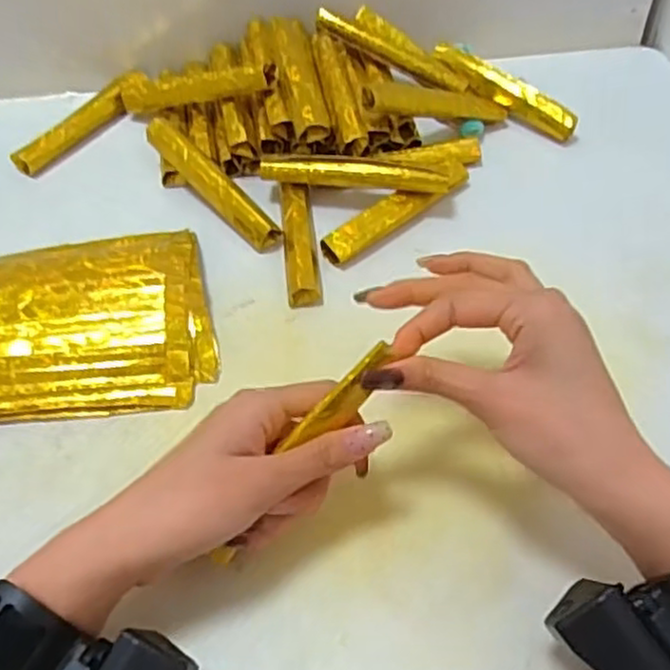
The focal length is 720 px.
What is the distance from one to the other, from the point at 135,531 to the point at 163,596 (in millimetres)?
65

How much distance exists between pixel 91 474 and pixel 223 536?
123 mm

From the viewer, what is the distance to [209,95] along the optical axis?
549 millimetres

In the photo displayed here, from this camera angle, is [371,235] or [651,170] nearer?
[371,235]

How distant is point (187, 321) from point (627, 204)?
1.078 ft

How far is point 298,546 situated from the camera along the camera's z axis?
0.359 meters

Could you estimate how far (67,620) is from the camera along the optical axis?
0.279 meters

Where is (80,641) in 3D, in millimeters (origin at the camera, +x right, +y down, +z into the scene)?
(-102, 123, 286)

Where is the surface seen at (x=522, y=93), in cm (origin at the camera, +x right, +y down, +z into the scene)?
(14.8, -19.0, 56.7)

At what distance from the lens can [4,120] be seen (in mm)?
589

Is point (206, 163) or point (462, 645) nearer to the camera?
point (462, 645)

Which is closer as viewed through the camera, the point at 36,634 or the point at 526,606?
the point at 36,634

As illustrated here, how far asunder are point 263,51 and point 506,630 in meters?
0.458

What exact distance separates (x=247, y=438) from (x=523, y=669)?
0.165m

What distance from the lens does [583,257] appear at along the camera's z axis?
49.5 centimetres

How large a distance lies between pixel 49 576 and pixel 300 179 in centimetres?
31.8

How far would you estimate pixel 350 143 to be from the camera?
0.503m

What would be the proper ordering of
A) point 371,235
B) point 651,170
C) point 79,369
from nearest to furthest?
point 79,369, point 371,235, point 651,170

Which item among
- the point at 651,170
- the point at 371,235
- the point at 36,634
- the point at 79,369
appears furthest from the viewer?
the point at 651,170

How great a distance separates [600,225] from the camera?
20.22 inches

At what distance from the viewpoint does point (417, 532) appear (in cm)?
36.5

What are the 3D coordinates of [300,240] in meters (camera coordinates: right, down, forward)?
(-0.023, -0.063, 0.481)

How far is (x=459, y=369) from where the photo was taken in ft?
1.029
